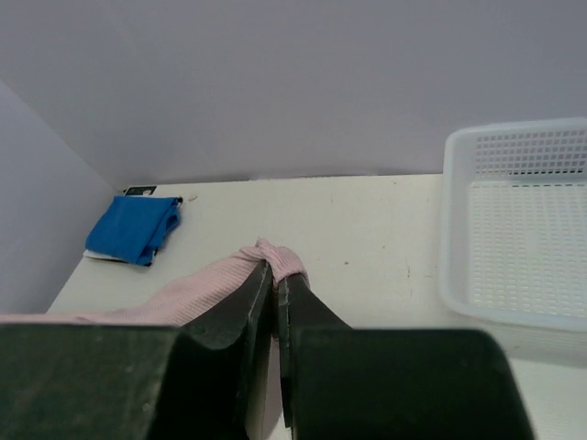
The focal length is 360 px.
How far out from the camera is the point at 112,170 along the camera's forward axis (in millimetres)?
1027

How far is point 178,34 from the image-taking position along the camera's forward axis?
2.023ft

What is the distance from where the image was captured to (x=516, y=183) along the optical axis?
0.639 m

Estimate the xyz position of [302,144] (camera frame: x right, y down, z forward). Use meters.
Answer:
(0.018, -0.171, 0.760)

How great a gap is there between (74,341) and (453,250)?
0.553 meters

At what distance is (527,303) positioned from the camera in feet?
1.692

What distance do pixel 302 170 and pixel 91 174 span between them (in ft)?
2.066

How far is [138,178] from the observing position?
102.8cm

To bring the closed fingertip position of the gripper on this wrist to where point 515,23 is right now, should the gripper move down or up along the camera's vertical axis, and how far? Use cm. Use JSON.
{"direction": "up", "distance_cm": 28.7}

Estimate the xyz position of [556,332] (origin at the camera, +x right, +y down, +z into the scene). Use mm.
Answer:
(357, 145, 483)

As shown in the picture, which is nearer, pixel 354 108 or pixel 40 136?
pixel 354 108

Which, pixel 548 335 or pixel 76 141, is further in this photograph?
pixel 76 141

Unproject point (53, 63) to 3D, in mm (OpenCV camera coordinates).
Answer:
(-502, -338, 742)

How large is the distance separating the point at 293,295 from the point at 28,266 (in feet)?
3.314

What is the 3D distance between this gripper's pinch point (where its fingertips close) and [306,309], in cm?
6.1

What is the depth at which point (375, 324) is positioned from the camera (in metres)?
0.574

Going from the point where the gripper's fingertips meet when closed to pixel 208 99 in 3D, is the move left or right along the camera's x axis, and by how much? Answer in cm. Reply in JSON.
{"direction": "left", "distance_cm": 16.5}

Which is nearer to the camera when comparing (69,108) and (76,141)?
(69,108)

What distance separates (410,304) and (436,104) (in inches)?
13.28

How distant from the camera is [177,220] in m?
0.872

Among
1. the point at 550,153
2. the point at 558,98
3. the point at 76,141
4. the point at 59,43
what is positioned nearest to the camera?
the point at 558,98

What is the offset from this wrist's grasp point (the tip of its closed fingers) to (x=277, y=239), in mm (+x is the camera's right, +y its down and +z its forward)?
(-28, 13, 600)

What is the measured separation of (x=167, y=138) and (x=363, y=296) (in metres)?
0.589

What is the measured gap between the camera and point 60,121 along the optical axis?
2.922 feet

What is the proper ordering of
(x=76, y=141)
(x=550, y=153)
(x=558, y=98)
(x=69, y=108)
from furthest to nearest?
(x=76, y=141) → (x=69, y=108) → (x=550, y=153) → (x=558, y=98)

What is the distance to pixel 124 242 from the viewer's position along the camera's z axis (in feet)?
2.695

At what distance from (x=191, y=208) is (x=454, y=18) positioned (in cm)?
68.2
